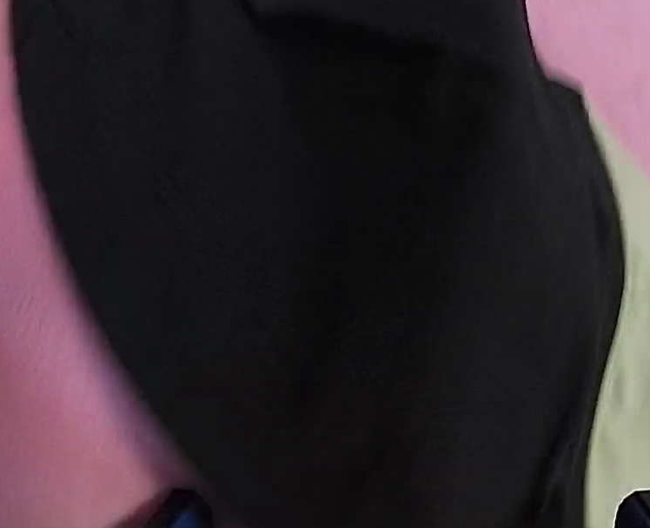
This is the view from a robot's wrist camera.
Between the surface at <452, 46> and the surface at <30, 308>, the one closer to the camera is the surface at <30, 308>.
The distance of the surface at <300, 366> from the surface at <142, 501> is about 4 cm.
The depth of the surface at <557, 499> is 12 cm.
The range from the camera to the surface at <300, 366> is 11 cm.
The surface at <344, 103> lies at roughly 13 cm from the camera.
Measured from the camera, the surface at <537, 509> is 11 cm away.
